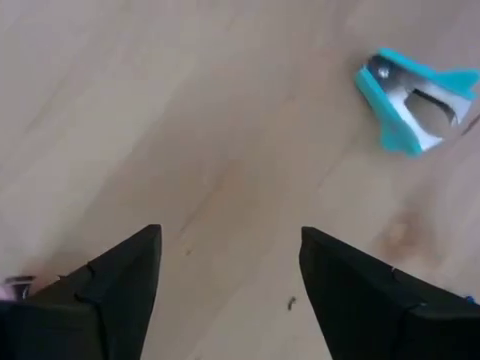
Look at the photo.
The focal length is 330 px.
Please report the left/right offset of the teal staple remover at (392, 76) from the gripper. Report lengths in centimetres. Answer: right: 8.9 cm
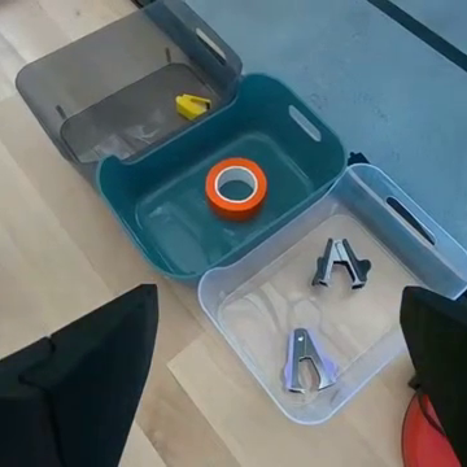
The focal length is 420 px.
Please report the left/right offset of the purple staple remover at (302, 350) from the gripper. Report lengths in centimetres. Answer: right: 4.1 cm
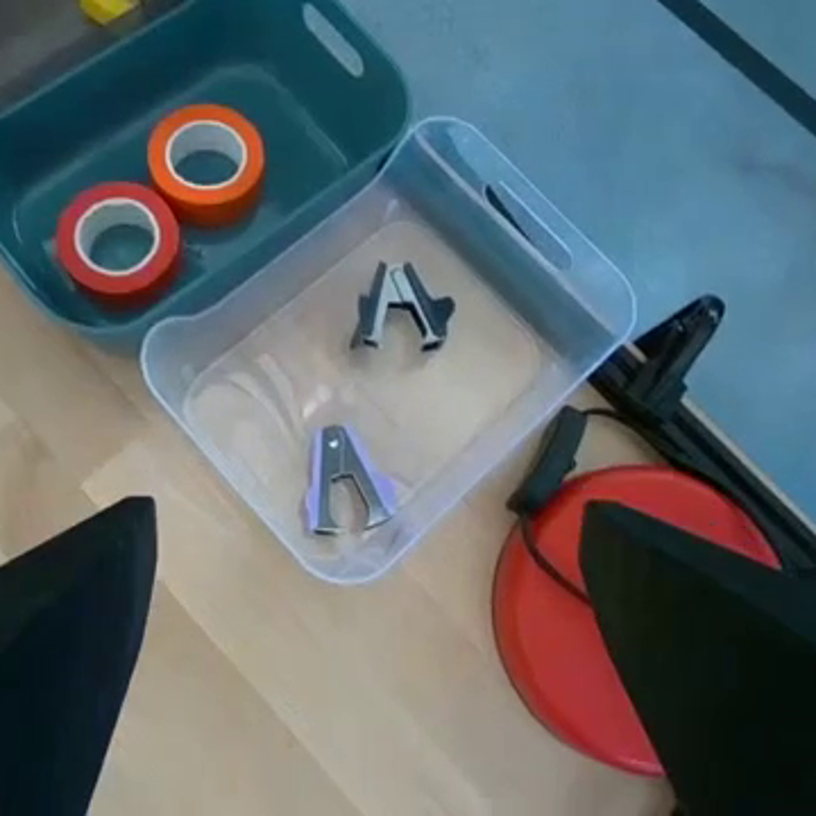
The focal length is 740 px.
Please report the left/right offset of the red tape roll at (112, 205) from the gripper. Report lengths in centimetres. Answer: left: 11.1 cm
